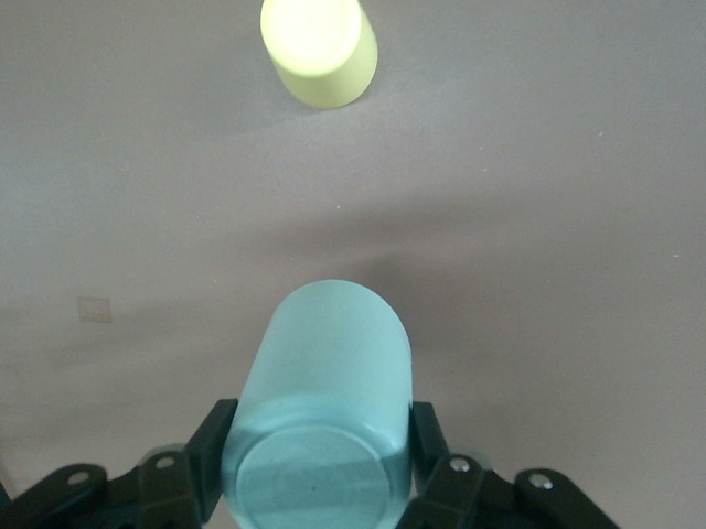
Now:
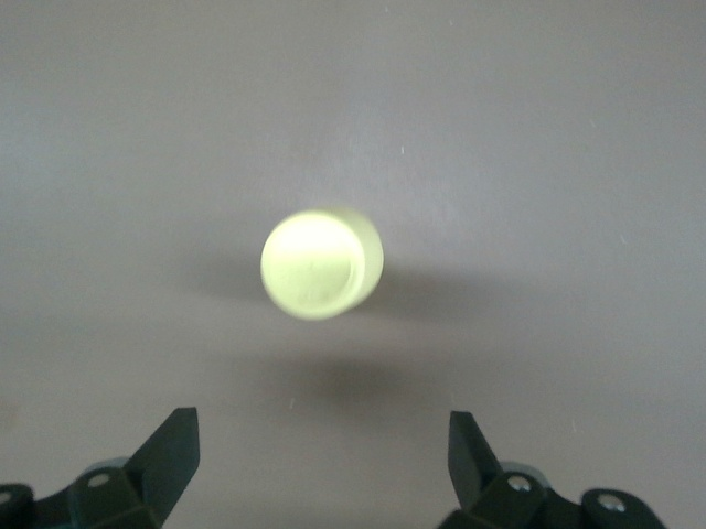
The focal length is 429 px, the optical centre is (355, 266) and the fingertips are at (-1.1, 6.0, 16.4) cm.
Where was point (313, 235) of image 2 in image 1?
out of view
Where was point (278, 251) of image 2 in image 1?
[275, 11]
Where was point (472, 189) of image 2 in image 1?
out of view
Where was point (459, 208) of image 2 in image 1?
out of view
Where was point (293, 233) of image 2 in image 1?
out of view
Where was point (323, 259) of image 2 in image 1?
[320, 8]
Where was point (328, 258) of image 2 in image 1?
[324, 7]
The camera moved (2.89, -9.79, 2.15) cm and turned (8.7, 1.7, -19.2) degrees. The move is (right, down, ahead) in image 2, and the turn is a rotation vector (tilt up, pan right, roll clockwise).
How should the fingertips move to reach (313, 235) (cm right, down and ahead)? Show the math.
Match in image 1: out of view, so can't triangulate
Estimated depth: about 22.3 cm
Right of the camera = (x - centre x) * depth / focal length = (313 - 355) * 22.3 / 429 = -2.2 cm
Down from the camera = (y - centre y) * depth / focal length = (235 - 266) * 22.3 / 429 = -1.6 cm
From the fingertips = (right, down, depth) - fingertips = (-2.2, -1.6, 22.3) - (-1.1, 6.0, 16.4) = (-1.1, -7.6, 5.9) cm
Would closing now pinch that exact spot? no
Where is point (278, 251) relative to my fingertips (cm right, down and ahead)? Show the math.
Match in image 1: (275, 11)
Lens distortion: small
Corrected for the turn = (275, 11) rotated by (-8.7, -1.7, 19.2) degrees = (340, 78)
Parallax in y = 78 - 251 = -173 px
Pixels from centre = 78 - 266 = -188 px
Depth = (focal length * move down - pixels from centre * move ahead) / parallax = (429 * (-9.79) - (-188) * 2.15) / (-173) = (-4199.91 - (-404.2)) / (-173) = -3795.71 / (-173) = 21.9 cm
Right of the camera = (x - centre x) * depth / focal length = (278 - 355) * 21.9 / 429 = -3.9 cm
Down from the camera = (y - centre y) * depth / focal length = (251 - 266) * 21.9 / 429 = -0.8 cm
From the fingertips = (right, down, depth) - fingertips = (-3.9, -0.8, 21.9) - (-1.1, 6.0, 16.4) = (-2.8, -6.8, 5.5) cm
Would closing now pinch that exact spot? no
